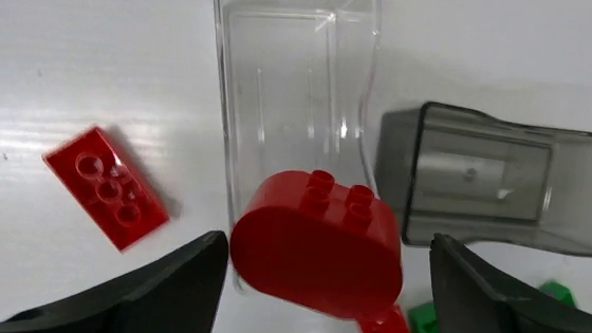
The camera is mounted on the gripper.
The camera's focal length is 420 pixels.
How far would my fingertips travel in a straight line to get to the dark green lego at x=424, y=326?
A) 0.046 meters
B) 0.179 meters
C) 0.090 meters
B
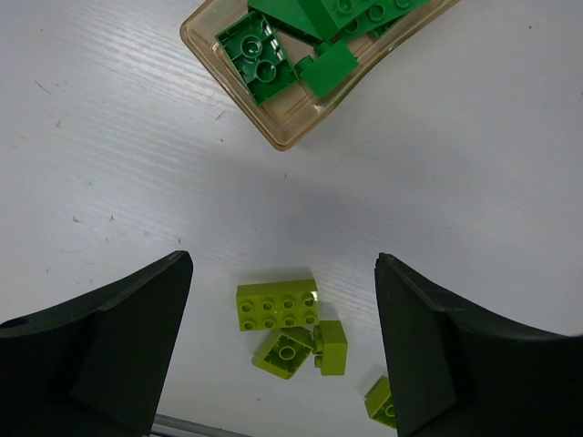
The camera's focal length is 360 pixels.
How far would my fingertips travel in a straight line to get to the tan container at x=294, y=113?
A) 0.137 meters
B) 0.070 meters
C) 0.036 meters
A
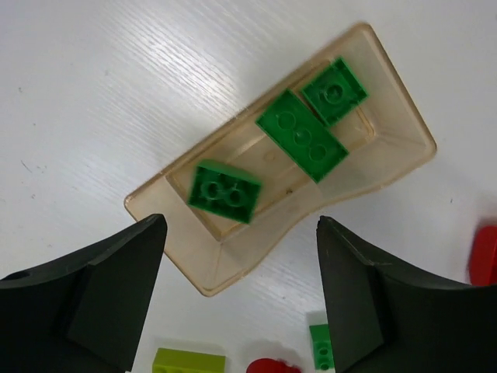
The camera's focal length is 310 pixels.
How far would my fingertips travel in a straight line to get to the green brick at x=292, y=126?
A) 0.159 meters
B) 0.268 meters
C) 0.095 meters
C
